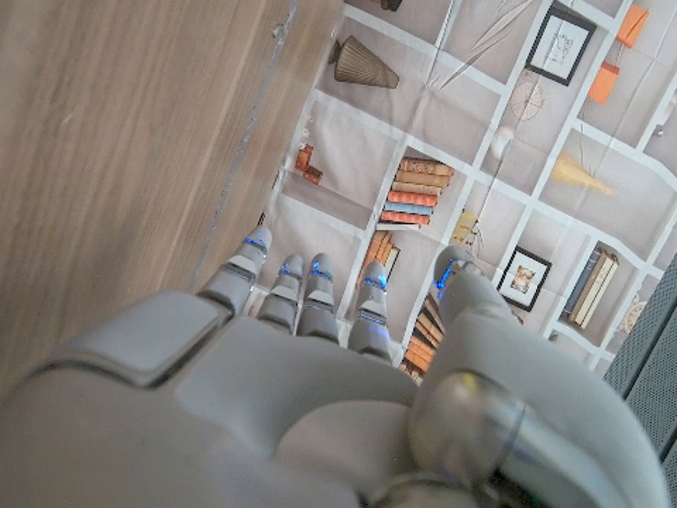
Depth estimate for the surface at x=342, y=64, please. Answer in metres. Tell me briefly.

It's 0.601 m away.

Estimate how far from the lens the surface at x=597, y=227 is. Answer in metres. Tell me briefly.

The camera is 0.669 m from the surface at x=597, y=227.

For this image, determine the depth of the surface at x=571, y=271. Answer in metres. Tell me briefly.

Approximately 0.683 m.

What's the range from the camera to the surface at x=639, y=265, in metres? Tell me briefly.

Approximately 0.689 m.

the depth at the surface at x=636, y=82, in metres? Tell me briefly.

About 0.622 m from the camera.

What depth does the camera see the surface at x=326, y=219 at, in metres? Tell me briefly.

Looks like 0.641 m.

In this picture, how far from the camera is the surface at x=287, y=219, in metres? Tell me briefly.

That's 0.636 m.

